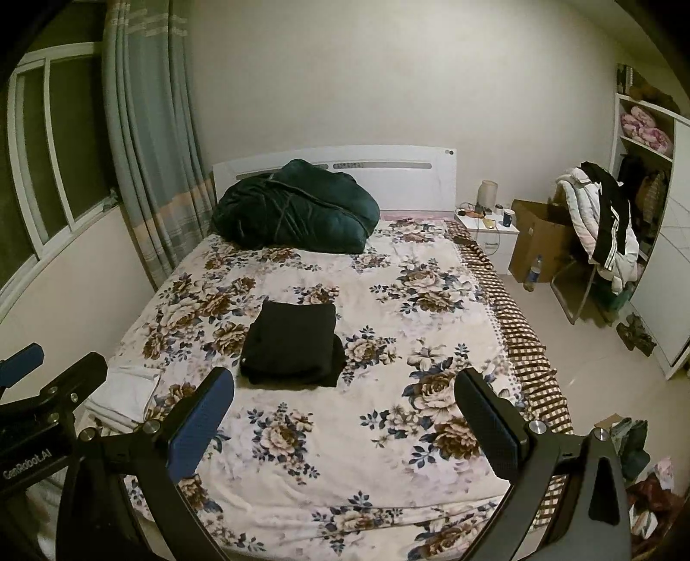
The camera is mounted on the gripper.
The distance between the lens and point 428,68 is 129.9 cm.
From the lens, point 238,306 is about 109.4 cm away.
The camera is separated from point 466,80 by 131.8 cm.
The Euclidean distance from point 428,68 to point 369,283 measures 156.0 cm.
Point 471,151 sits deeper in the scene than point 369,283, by 47.5 cm.
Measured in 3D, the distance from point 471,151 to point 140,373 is 234.6 cm.
